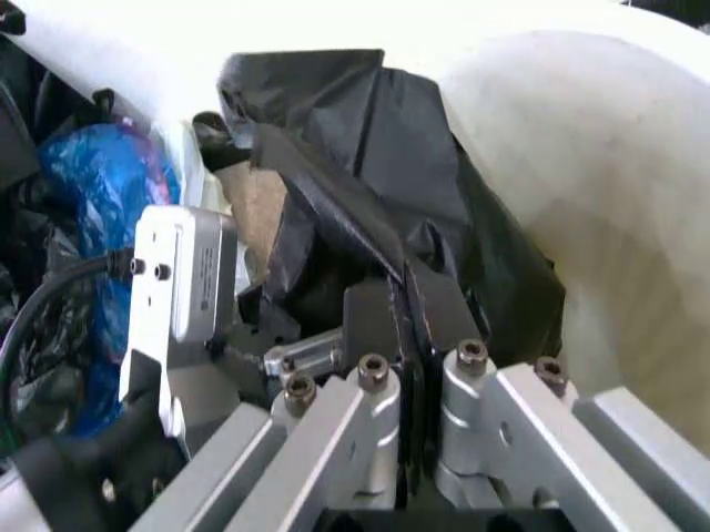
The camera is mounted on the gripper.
Along the viewing direction, how far away is the point at (x=118, y=227)? Report lengths in metres. No need to be exact.

0.53

What's the depth of the point at (x=73, y=78) in this frame? Report lengths in metres. No need to be exact.

0.59

How far is the point at (x=24, y=45) from the point at (x=118, y=227)? Report lengths in metres. No need to be exact.

0.25

how far is it the point at (x=40, y=407) to the point at (x=364, y=36)
Report lengths in metres. No need to be exact.

0.57

Estimate the distance between the camera and the point at (x=364, y=36). Report lengths in metres. No need to be exact.

0.47

